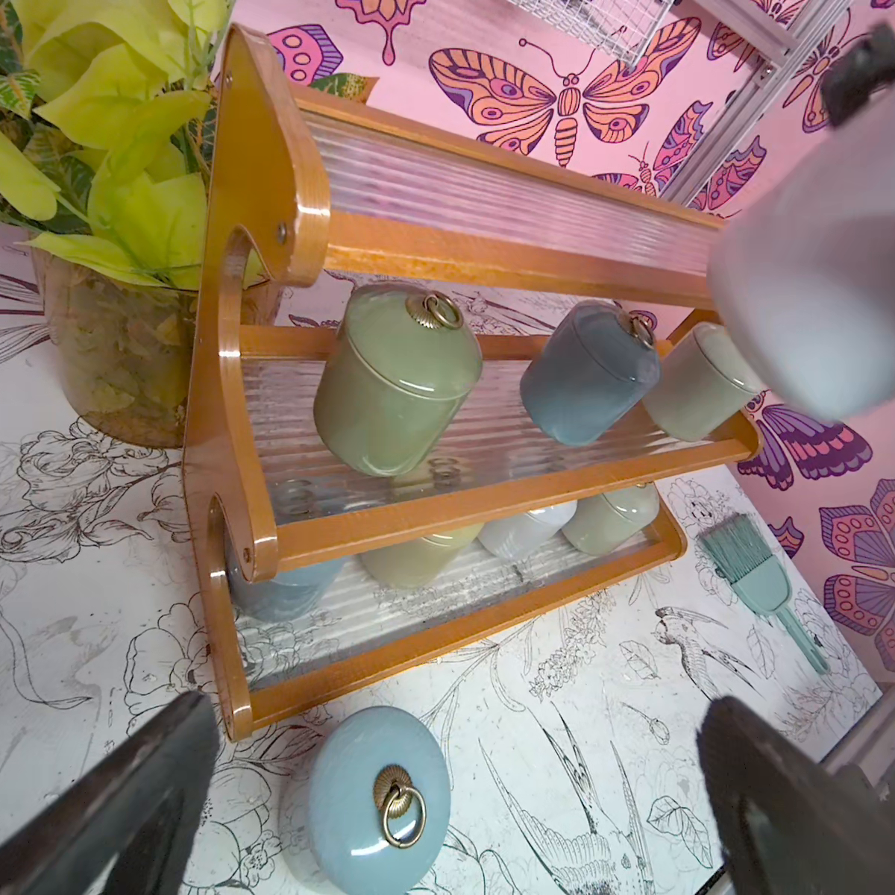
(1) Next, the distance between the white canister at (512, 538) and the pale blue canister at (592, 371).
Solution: 172 millimetres.
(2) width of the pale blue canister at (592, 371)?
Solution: 98 millimetres.
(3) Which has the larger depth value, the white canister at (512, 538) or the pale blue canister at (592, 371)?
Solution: The white canister.
